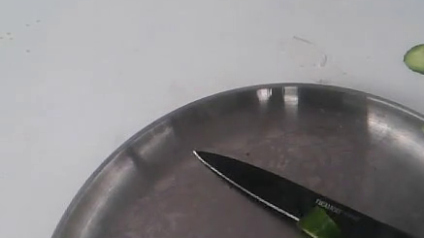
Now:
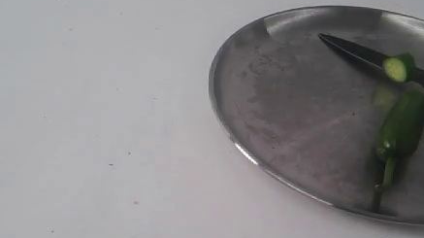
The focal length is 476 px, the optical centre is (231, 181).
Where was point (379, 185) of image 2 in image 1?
out of view
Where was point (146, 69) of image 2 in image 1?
out of view
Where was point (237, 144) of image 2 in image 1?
out of view
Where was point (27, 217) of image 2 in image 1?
out of view
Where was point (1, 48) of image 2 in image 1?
out of view
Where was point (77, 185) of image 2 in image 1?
out of view
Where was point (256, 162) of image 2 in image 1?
out of view
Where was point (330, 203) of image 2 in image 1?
out of view
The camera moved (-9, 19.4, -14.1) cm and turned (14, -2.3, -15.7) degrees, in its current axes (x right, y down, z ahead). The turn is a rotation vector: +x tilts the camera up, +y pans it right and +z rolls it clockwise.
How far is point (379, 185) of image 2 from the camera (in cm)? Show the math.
In image 1: out of view, so can't triangulate
Depth by eye ≈ 29.3 cm
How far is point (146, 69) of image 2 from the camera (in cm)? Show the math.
In image 1: out of view, so can't triangulate
Depth by eye ≈ 36.3 cm
